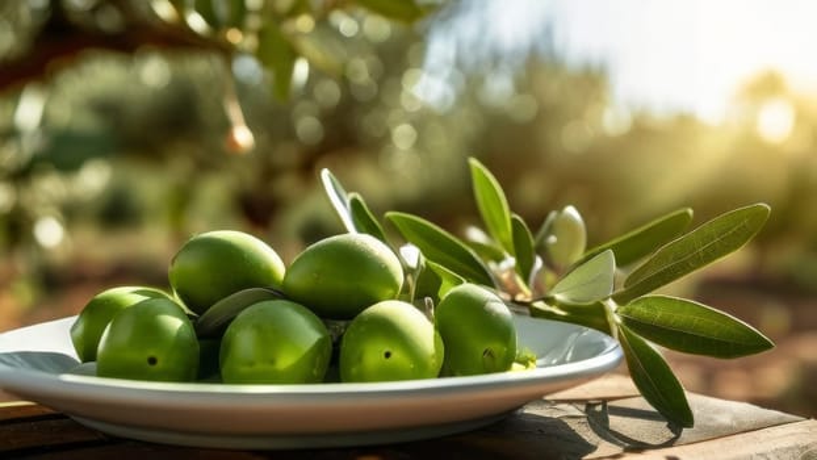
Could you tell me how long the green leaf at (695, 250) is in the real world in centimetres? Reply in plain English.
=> That's around 4.4 cm.
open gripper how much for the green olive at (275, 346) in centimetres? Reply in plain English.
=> Approximately 2.4 cm.
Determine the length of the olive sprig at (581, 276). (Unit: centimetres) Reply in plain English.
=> It comes to about 11.8 cm.
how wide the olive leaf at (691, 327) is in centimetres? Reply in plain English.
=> About 1.3 cm, judging by the image.
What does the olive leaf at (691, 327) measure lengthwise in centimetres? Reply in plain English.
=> That's around 3.9 cm.
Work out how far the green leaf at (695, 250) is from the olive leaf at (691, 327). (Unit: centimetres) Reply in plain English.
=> Approximately 1.9 cm.
